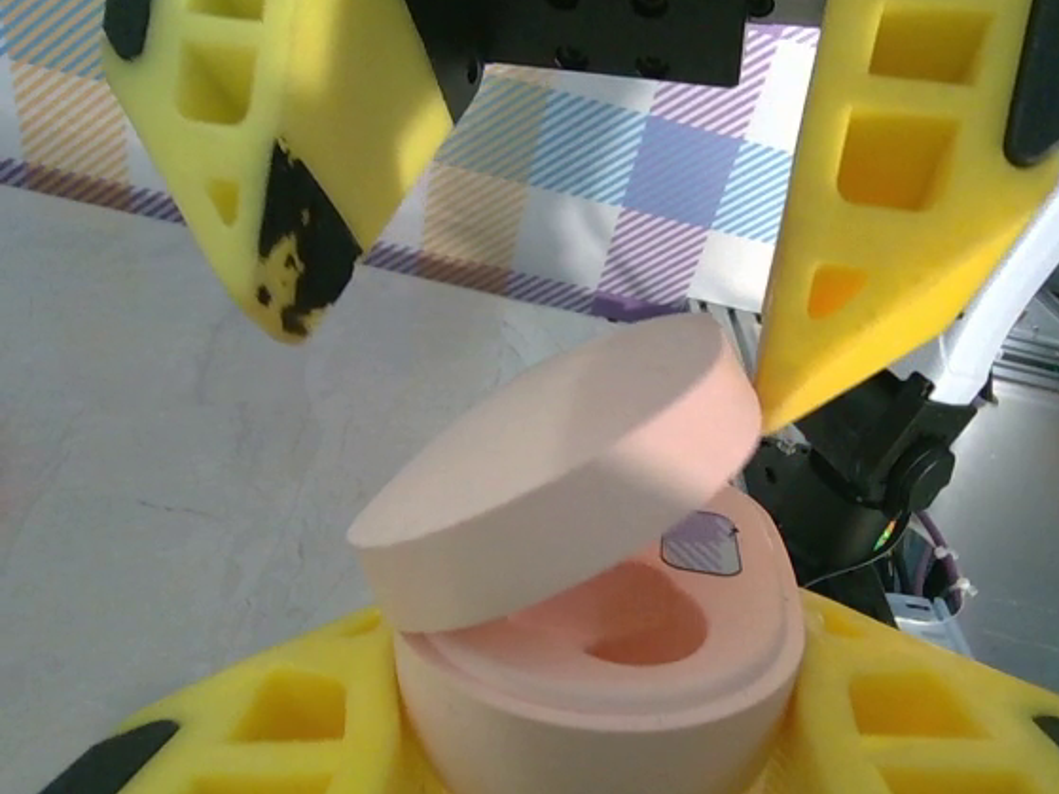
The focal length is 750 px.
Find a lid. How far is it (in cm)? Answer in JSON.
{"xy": [548, 474], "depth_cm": 5.7}
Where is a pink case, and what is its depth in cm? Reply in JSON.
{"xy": [588, 698], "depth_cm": 5.8}
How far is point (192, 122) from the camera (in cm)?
8.7
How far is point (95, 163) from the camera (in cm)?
65.7
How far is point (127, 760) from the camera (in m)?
0.056
